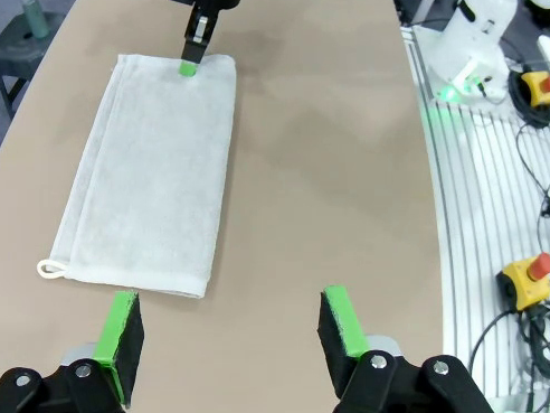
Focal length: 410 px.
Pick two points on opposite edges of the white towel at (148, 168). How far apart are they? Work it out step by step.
Real size ~ 18.5 cm
Endpoints: (81, 159), (223, 178)
Apparent size = sqrt((223 - 81)**2 + (178 - 159)**2) = 143 px
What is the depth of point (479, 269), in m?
0.605
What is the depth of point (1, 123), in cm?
159.1
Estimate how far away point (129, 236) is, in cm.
45.7
